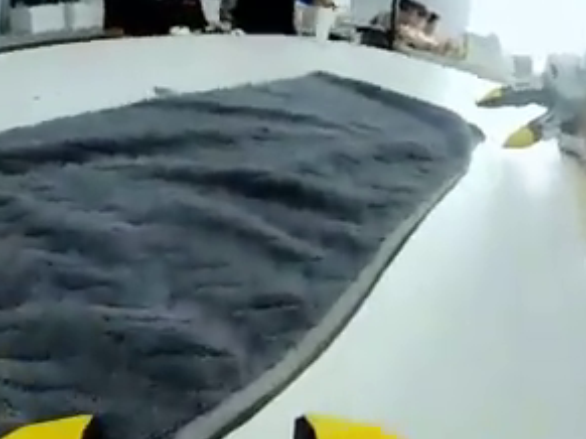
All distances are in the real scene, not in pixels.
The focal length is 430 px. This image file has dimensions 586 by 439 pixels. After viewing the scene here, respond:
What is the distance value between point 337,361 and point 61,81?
584 millimetres

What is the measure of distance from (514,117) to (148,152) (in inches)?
33.48

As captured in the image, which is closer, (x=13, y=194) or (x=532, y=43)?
(x=13, y=194)

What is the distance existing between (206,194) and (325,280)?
95 millimetres

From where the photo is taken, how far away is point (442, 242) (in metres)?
0.269

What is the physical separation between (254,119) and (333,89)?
26.6 cm

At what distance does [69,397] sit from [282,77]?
0.661 metres

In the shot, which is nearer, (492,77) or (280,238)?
(280,238)

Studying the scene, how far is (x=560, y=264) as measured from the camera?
276mm

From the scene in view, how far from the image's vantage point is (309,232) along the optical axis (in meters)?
0.239

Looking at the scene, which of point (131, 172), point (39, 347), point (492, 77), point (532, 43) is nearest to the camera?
point (39, 347)

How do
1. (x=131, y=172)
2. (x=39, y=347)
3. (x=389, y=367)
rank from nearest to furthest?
(x=39, y=347) < (x=389, y=367) < (x=131, y=172)

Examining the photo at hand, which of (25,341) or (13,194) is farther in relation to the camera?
(13,194)

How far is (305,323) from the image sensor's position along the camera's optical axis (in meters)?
0.177

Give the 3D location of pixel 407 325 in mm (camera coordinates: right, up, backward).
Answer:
(55, -48, -192)

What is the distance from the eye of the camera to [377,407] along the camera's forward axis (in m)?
0.146

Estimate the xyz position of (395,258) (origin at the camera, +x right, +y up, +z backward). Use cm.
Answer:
(6.0, -2.2, -24.2)

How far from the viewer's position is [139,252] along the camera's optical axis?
193mm

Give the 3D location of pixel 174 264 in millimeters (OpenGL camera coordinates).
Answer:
(-54, -21, -191)

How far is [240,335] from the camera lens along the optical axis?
0.163 m

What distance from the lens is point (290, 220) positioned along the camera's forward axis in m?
0.245

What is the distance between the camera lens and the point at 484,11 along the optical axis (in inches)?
186.31

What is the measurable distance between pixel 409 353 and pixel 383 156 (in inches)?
9.15
